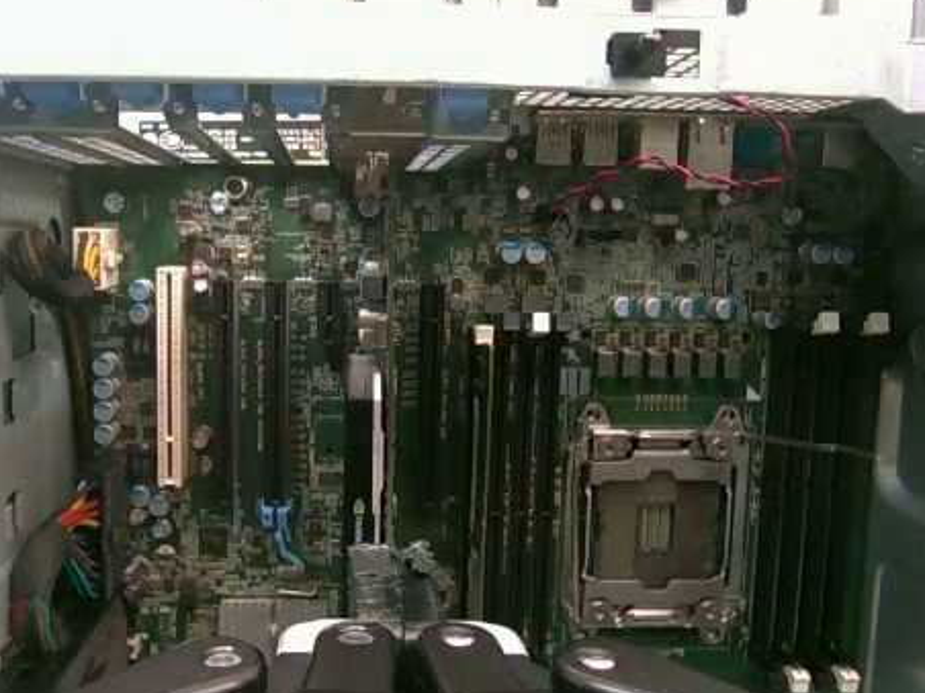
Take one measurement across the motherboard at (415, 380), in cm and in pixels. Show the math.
Actual span ~ 31.5 cm
Endpoints: (94, 352), (862, 421)
Span in pixels = sqrt((862 - 94)**2 + (421 - 352)**2) = 771 px
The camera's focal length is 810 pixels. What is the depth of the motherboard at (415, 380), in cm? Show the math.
Distance = focal length * actual span / span in pixels = 810 * 31.5 / 771 = 33.1 cm
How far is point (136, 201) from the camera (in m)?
0.32
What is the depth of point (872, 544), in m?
0.33
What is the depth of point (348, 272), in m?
0.32
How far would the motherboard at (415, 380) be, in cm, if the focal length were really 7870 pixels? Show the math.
Distance = focal length * actual span / span in pixels = 7870 * 31.5 / 771 = 321.5 cm
